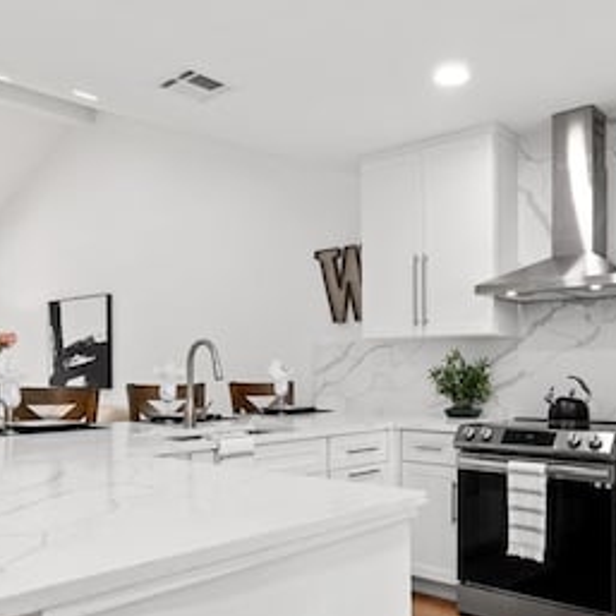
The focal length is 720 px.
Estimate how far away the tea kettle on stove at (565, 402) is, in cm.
330.3
